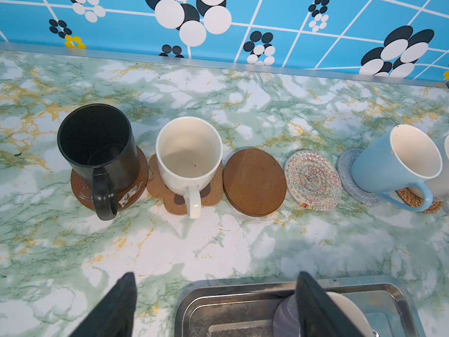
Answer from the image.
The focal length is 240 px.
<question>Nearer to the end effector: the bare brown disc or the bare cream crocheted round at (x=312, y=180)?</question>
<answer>bare brown disc</answer>
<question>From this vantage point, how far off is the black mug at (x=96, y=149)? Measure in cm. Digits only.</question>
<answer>35.5</answer>
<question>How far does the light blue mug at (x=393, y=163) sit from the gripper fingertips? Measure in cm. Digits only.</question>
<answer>36.1</answer>
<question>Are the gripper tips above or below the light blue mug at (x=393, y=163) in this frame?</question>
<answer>below</answer>
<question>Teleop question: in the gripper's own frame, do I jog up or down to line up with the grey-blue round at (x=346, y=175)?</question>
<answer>down</answer>
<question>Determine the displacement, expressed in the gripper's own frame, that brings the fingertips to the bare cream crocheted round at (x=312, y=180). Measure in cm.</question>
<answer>right by 17.9, down by 14.5, forward by 28.9</answer>
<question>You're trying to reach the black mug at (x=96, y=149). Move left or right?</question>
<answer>left</answer>
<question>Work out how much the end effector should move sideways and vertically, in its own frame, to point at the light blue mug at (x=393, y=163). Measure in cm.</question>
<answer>right by 26.2, down by 8.3</answer>
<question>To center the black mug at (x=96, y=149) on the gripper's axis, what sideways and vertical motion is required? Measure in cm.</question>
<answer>left by 17.3, down by 7.1</answer>
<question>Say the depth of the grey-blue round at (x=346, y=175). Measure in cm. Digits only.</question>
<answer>43.5</answer>
